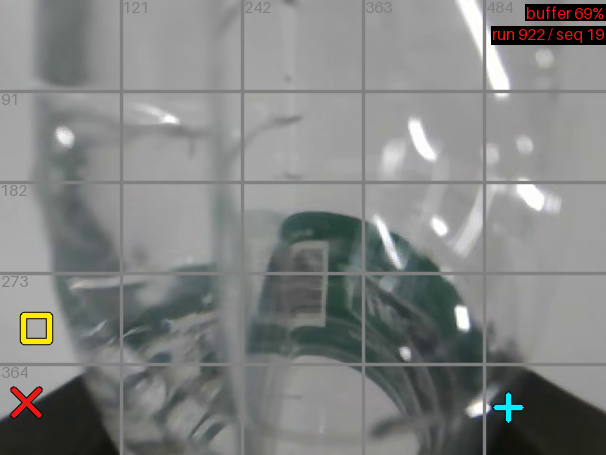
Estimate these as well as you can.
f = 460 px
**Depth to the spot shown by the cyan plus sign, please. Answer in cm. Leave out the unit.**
7.1

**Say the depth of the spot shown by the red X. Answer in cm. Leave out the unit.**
32.1

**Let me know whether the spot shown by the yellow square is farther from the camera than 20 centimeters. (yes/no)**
Yes

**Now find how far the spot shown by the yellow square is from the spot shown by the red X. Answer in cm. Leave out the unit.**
4.9

